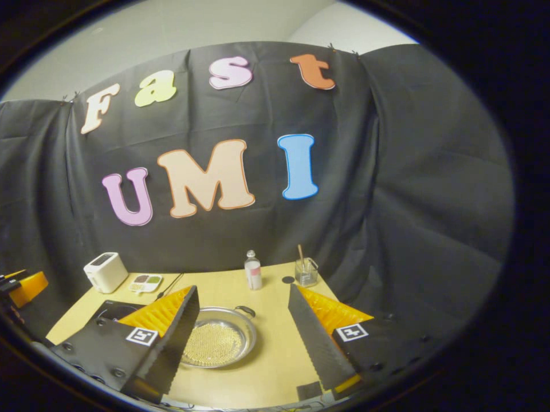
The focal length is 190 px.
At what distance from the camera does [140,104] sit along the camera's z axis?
51.7 cm

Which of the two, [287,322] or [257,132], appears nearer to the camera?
[287,322]

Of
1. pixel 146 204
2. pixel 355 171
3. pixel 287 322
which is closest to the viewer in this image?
pixel 287 322

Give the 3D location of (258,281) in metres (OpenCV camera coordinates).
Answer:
(-0.055, 0.340, 0.667)

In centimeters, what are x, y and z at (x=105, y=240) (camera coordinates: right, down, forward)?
(-81.2, 18.8, 58.9)

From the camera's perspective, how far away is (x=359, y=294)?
3.152 ft

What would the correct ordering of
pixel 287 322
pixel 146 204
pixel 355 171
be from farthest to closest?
pixel 355 171, pixel 146 204, pixel 287 322

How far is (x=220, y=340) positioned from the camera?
38.9 cm

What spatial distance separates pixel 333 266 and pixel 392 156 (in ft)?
2.426

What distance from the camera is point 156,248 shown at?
2.229 feet

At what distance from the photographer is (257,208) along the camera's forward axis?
0.767 m

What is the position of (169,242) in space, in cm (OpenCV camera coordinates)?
(-45.9, 18.3, 69.4)

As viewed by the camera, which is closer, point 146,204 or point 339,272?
point 146,204

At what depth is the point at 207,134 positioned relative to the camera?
632mm

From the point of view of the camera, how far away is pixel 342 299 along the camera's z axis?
0.984m

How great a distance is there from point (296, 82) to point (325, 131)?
0.953ft

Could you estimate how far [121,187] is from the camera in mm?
572

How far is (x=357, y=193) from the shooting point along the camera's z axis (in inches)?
34.64

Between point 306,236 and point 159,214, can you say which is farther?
point 306,236

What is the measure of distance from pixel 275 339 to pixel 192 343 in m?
0.254

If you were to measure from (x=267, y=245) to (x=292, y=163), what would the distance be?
43.0 centimetres

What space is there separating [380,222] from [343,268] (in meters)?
0.366

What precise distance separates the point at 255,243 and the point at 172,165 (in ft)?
1.715
